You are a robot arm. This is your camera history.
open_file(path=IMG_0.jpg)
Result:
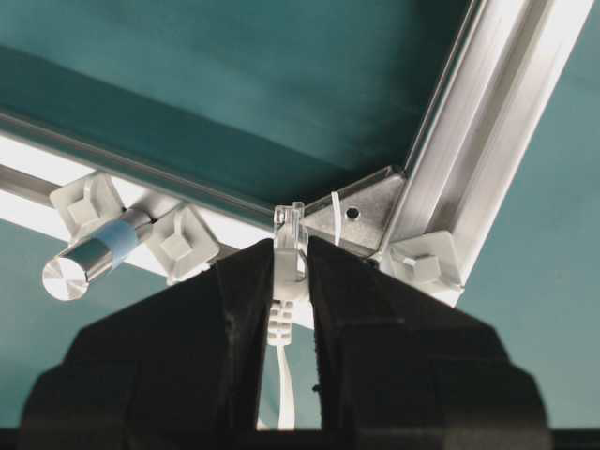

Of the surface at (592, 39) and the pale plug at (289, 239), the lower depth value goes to the pale plug at (289, 239).
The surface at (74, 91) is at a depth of 225 mm.
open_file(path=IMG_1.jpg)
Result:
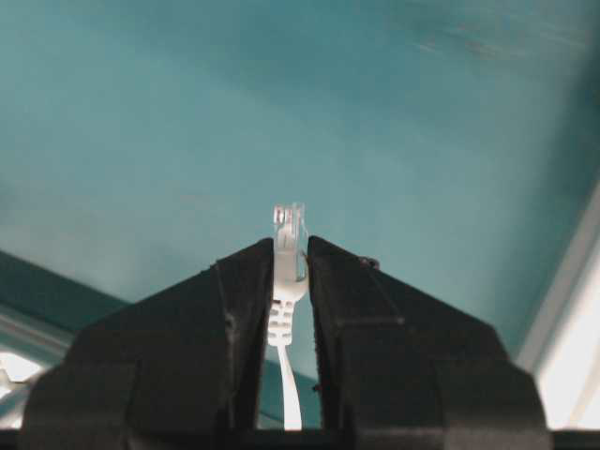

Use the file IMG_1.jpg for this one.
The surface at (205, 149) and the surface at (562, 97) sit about 127 mm from each other.
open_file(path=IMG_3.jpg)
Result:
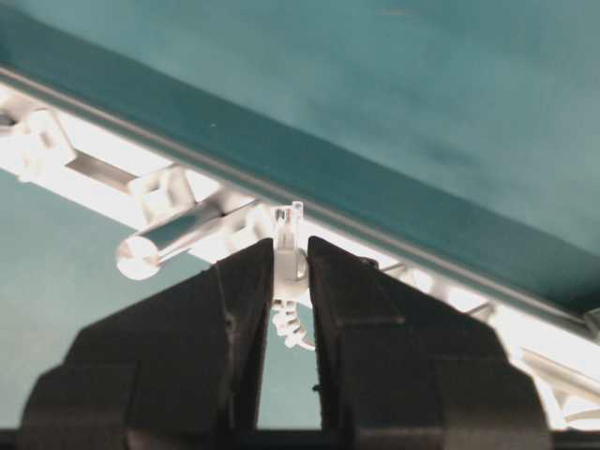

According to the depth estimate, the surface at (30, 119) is 211 mm from the camera.
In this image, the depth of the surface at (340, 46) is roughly 215 mm.
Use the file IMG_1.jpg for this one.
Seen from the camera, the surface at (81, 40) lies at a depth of 227 mm.
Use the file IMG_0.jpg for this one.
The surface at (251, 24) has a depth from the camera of 213 mm.
